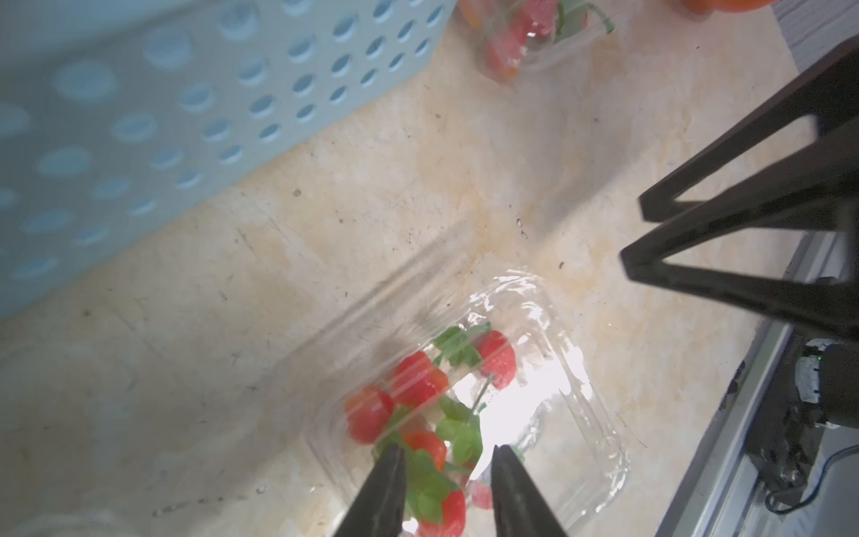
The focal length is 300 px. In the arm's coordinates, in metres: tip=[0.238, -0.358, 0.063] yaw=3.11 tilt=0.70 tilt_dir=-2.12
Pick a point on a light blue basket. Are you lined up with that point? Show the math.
Light blue basket: at (135, 121)
Going straight down, the gripper lands at: (415, 427)
Offset right in the picture ≈ -0.074 m
Offset up in the picture ≈ 0.076 m
Picture right, in the arm's axes = (cos(yaw), sin(yaw)) = (cos(3.11), sin(3.11)) = (-1.000, 0.032)
Picture up, in the arm's axes = (-sin(yaw), cos(yaw)) = (-0.032, -1.000)
Move = offset right × picture right + offset up × picture up = -0.074 × (-1.000, 0.032) + 0.076 × (-0.032, -1.000) = (0.072, -0.078) m
Goal = tip + move = (0.238, -0.358) + (0.072, -0.078) = (0.310, -0.436) m
Length of the move = √(0.072² + (-0.078)²) = 0.106 m
Lined up (within 0.02 m)? 0.106 ≥ 0.02, so no
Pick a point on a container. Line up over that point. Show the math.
Container: at (427, 394)
Going straight down, the gripper lands at: (415, 427)
Offset right in the picture ≈ 0.006 m
Offset up in the picture ≈ 0.010 m
Picture right, in the arm's axes = (cos(yaw), sin(yaw)) = (cos(3.11), sin(3.11)) = (-1.000, 0.032)
Picture up, in the arm's axes = (-sin(yaw), cos(yaw)) = (-0.032, -1.000)
Move = offset right × picture right + offset up × picture up = 0.006 × (-1.000, 0.032) + 0.010 × (-0.032, -1.000) = (-0.006, -0.010) m
Goal = tip + move = (0.238, -0.358) + (-0.006, -0.010) = (0.232, -0.368) m
Length of the move = √((-0.006)² + (-0.010)²) = 0.012 m
Lined up already (within 0.02 m)? 0.012 < 0.02, so yes
